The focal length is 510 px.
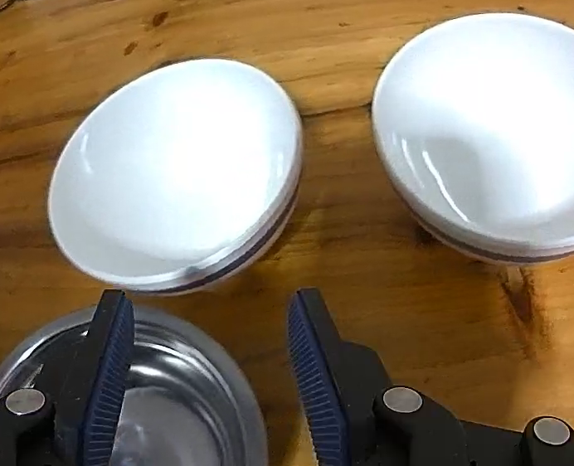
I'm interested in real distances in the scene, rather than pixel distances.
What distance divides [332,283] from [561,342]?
0.345ft

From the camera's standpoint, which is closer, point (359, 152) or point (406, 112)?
point (406, 112)

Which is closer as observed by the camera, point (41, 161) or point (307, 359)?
point (307, 359)

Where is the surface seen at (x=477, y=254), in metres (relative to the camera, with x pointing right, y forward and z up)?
(0.065, 0.167, -0.009)

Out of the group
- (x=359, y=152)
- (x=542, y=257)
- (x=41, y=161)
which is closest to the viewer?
(x=542, y=257)

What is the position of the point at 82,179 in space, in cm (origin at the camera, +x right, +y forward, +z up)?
(-9.2, 21.6, 2.3)

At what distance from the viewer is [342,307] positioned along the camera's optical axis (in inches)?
8.59

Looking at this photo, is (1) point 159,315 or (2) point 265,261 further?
(2) point 265,261

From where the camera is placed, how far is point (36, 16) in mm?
426

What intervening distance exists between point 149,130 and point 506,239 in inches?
6.38

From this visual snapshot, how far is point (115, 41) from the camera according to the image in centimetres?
36.2

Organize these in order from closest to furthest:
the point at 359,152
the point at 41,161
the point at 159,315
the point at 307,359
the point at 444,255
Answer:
the point at 307,359 → the point at 159,315 → the point at 444,255 → the point at 359,152 → the point at 41,161

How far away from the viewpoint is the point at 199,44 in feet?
1.09

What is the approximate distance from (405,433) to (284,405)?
133mm

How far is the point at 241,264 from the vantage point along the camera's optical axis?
18.6cm

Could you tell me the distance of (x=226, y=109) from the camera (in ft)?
0.72

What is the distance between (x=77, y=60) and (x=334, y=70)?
210mm

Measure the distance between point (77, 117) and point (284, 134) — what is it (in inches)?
7.83

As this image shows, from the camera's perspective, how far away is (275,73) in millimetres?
300

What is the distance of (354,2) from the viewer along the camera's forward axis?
318 millimetres

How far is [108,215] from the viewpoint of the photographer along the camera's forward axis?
0.21 m

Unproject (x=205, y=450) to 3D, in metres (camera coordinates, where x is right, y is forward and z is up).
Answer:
(-0.031, 0.195, -0.091)

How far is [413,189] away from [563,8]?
0.21 m
